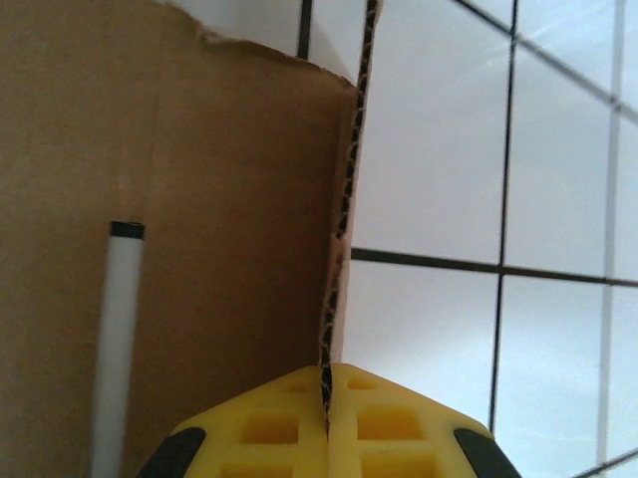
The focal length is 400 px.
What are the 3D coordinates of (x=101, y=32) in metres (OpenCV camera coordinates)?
(-0.047, -0.045, 0.084)

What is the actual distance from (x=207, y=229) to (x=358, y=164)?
0.050 m

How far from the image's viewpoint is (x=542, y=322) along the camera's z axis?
17.9cm

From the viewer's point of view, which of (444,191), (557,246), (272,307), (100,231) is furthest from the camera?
(557,246)

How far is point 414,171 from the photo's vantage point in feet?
0.442

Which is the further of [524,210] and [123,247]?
[524,210]

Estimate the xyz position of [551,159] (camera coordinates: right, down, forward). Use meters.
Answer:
(0.110, -0.039, 0.184)

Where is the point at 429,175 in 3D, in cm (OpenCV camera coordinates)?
(3.9, -2.4, 13.9)

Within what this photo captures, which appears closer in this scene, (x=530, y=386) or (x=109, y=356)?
(x=109, y=356)

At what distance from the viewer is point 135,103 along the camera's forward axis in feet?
0.288

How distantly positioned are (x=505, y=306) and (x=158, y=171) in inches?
5.62

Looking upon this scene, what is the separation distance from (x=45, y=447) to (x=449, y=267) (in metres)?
0.126

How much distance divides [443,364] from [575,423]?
10.9 centimetres

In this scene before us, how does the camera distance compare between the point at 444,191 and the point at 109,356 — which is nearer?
the point at 109,356

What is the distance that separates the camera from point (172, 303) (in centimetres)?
9.2

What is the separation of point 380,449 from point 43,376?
0.068m

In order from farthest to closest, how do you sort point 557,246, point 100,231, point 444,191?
point 557,246 → point 444,191 → point 100,231

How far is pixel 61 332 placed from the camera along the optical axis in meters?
0.080

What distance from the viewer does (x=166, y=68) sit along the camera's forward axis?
91 mm

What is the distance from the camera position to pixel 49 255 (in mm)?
79

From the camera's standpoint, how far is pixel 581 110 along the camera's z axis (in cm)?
19.9

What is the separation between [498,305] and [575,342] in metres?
0.069

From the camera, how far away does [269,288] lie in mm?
105
